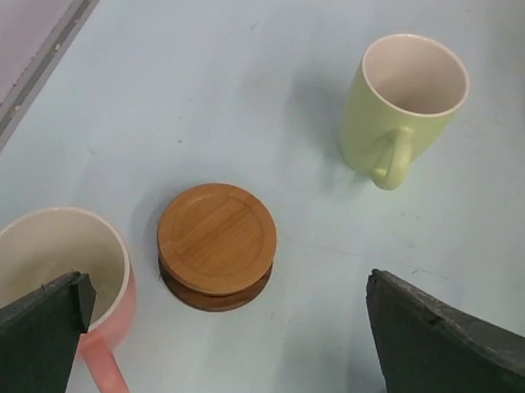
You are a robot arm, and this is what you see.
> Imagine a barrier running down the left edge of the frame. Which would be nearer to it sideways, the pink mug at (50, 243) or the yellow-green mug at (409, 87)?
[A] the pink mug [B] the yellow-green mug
A
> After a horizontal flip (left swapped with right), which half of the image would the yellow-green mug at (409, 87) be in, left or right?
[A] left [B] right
A
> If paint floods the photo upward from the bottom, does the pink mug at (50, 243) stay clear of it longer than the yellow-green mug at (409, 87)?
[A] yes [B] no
B
